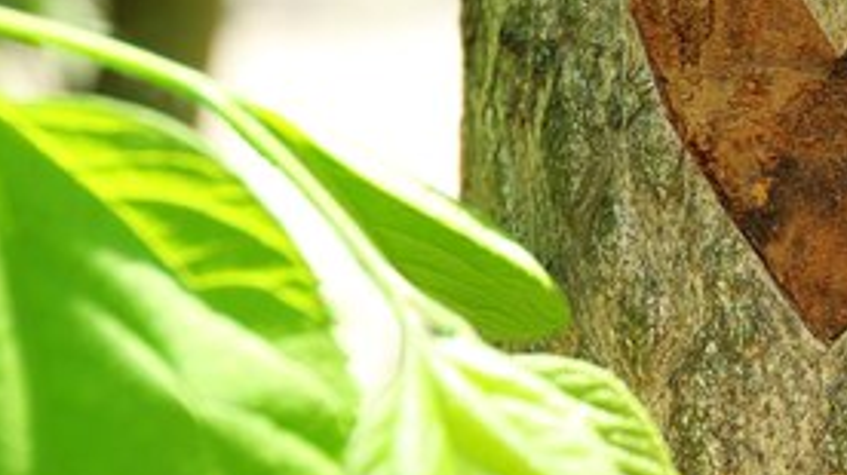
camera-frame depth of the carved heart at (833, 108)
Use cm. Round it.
63 cm
